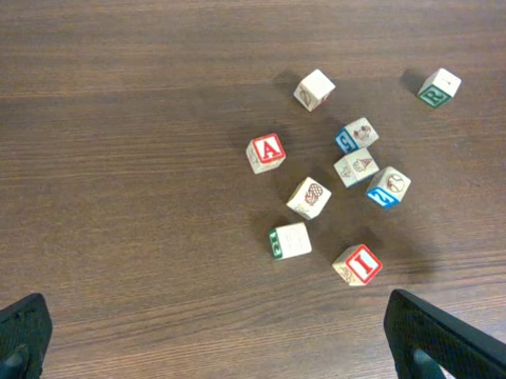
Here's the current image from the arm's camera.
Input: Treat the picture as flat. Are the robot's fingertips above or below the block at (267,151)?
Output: below
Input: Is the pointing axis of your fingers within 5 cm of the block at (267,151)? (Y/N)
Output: N
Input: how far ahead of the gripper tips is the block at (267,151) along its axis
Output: 27.8 cm
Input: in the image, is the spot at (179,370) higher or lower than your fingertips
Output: lower
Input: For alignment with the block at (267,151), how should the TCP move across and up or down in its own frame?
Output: 5.1 cm right and 5.2 cm down
